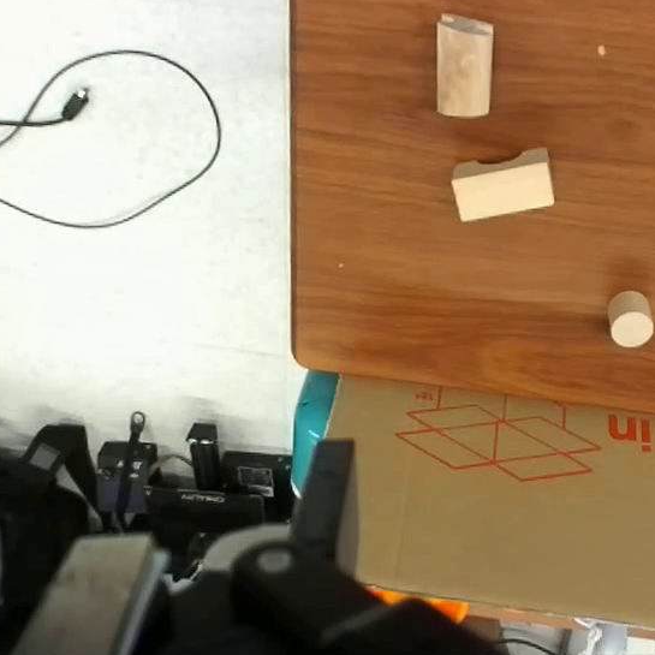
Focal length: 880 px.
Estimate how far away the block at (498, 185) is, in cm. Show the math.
Actual size ≈ 6.1 cm
Edges: (455, 194), (549, 176)
Size in pixels = √((549 - 455)² + (194 - 176)²) = 96 px
Depth = focal length × actual size / size in pixels = 880 × 6.1 / 96 = 55.9 cm
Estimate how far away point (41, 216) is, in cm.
159.6
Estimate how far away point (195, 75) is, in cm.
140.5
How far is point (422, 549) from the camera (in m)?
0.603
